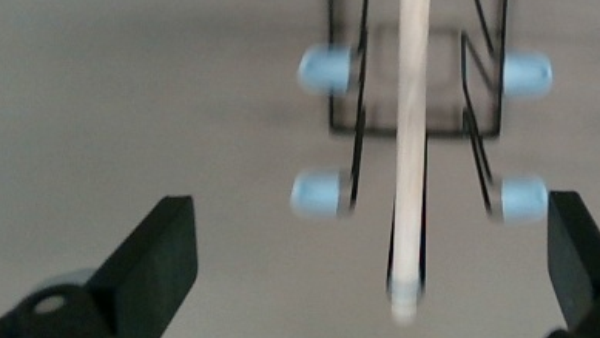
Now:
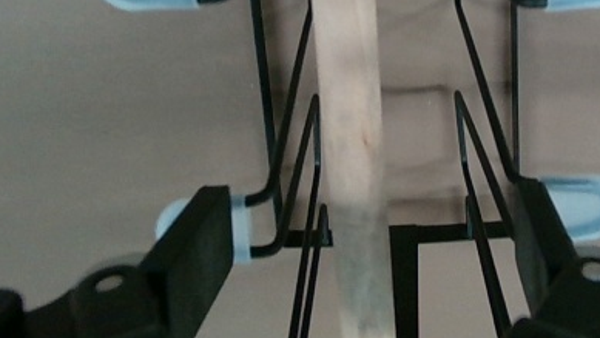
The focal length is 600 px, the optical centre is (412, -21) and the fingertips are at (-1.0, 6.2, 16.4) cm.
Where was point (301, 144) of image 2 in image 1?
[361, 64]
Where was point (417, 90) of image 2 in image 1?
[436, 31]
